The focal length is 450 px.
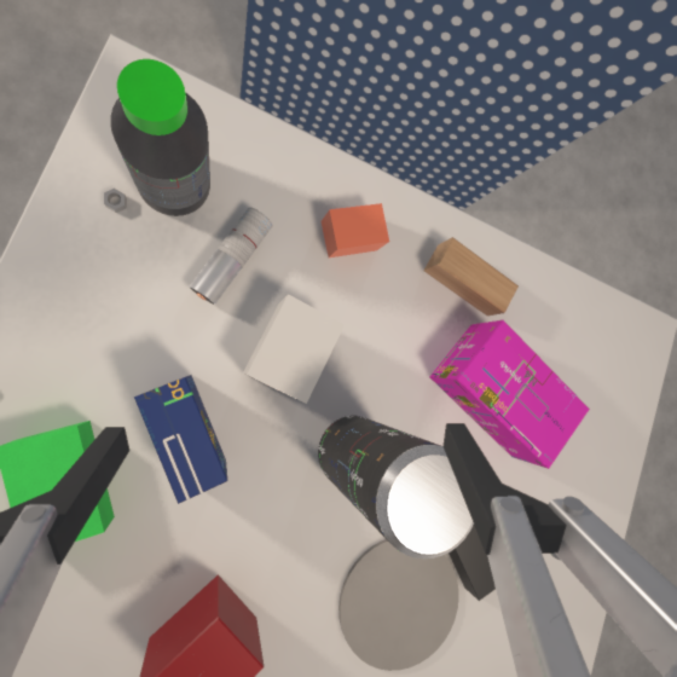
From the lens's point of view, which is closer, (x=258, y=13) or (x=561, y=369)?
(x=561, y=369)

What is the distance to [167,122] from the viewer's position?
0.213m

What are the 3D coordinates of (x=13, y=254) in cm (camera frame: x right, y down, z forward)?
(-20.8, -5.4, 28.7)

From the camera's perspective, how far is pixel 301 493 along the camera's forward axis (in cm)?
32.7

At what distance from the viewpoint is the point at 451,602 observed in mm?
348

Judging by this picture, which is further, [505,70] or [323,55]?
[323,55]

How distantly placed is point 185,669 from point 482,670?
0.788ft

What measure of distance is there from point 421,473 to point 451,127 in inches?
29.95

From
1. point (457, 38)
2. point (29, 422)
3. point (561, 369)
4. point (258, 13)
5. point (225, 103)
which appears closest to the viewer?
point (29, 422)

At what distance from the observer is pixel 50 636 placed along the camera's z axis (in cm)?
28.1

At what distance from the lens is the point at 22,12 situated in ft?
2.787

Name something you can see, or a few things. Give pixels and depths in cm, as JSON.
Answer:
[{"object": "box", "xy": [183, 438], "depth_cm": 25.1}, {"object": "battery", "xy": [231, 255], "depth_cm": 30.2}, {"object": "can", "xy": [397, 485], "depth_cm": 20.5}, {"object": "bottle", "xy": [162, 138], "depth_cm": 22.5}, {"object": "block", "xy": [294, 348], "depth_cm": 28.5}]

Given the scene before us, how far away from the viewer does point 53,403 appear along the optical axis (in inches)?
11.36

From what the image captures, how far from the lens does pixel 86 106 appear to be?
303mm

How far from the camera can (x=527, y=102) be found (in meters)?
0.691

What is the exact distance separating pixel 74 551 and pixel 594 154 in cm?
138.2

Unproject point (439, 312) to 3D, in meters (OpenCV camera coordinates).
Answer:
(0.082, -0.021, 0.363)

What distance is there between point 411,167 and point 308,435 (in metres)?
0.798
